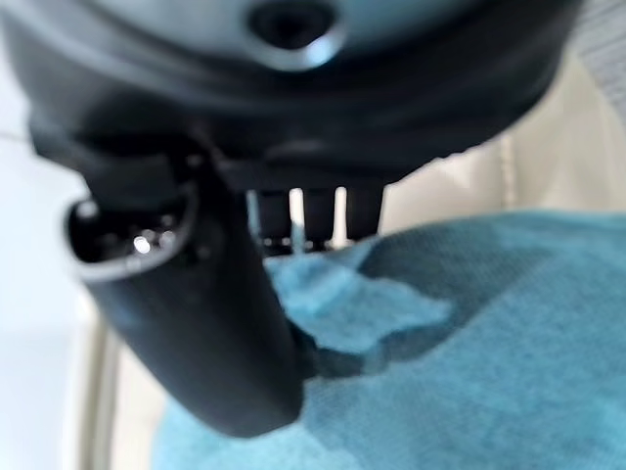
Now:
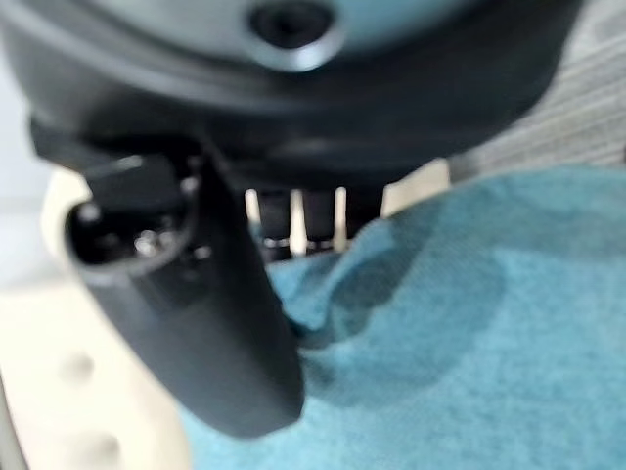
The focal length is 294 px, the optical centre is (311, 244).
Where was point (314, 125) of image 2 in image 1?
on the gripper
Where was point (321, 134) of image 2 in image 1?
on the gripper
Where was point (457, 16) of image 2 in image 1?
on the gripper
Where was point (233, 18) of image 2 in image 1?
on the gripper
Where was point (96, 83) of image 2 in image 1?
on the gripper
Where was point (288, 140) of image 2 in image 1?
on the gripper
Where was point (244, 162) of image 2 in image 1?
on the gripper
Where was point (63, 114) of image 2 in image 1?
on the gripper
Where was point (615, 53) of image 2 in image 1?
out of view
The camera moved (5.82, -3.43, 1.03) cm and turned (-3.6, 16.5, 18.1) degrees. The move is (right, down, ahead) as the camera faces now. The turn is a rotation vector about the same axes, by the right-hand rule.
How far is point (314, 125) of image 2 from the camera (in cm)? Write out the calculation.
In image 1: it moves with the camera, so can't triangulate
Depth ≈ 6.0 cm
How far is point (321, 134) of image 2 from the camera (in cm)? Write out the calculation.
In image 1: it moves with the camera, so can't triangulate
Depth ≈ 6.3 cm
